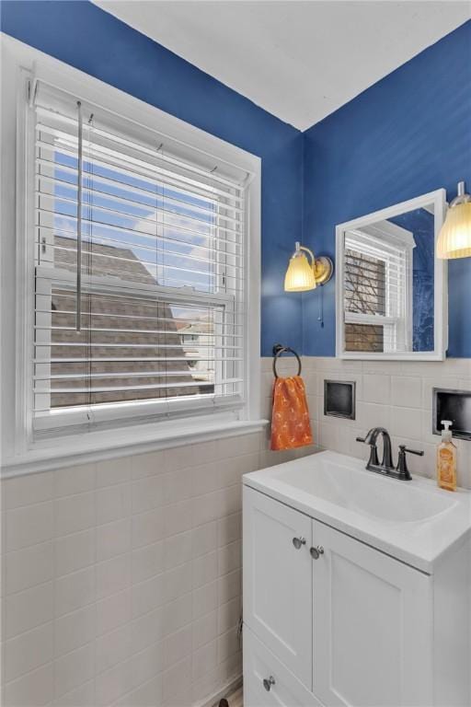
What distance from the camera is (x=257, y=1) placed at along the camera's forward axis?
1.13 meters

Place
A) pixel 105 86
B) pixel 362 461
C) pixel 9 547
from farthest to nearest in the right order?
pixel 362 461 → pixel 105 86 → pixel 9 547

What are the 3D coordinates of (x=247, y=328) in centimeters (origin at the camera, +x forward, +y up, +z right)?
(153, 11, 6)

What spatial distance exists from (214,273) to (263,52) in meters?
0.85

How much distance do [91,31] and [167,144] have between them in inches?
15.1

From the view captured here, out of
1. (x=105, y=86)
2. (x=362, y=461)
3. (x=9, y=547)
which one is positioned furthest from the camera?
(x=362, y=461)

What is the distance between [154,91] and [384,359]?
1.35m

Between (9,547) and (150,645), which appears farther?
(150,645)

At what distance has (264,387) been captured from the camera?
1581 mm

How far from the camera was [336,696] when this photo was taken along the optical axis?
0.96 metres

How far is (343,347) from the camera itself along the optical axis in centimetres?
156

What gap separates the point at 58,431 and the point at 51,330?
319 millimetres

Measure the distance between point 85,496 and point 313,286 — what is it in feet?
3.89

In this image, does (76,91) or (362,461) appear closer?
(76,91)

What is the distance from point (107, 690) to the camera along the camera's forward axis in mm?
1120

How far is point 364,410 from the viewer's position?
1.49 metres

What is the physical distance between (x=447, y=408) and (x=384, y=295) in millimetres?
499

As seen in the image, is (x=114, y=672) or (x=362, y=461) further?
(x=362, y=461)

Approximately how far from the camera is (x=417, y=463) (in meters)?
1.32

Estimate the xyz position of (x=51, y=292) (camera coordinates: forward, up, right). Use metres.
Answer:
(1.08, 0.19, -0.58)

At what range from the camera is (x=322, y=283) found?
1663mm

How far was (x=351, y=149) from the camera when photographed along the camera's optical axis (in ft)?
5.09

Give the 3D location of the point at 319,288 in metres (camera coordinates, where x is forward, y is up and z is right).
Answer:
(1.68, 0.32, 0.41)
